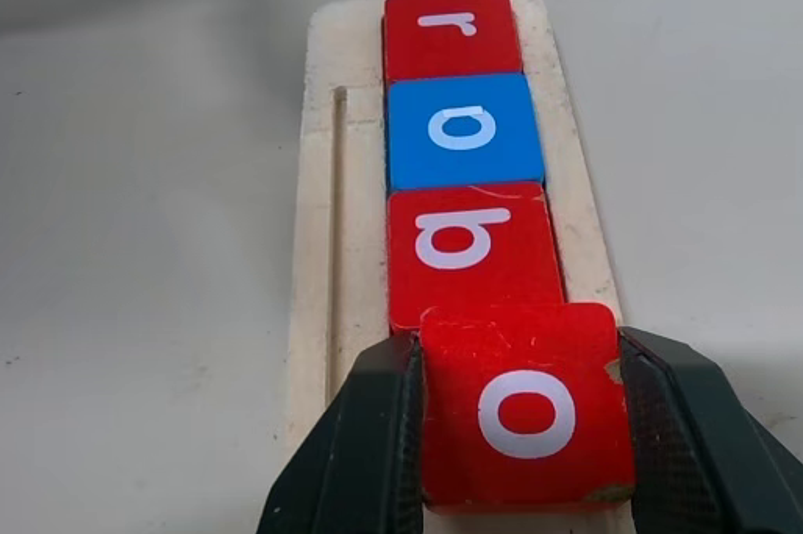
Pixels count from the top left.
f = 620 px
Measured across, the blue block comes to 31 mm.
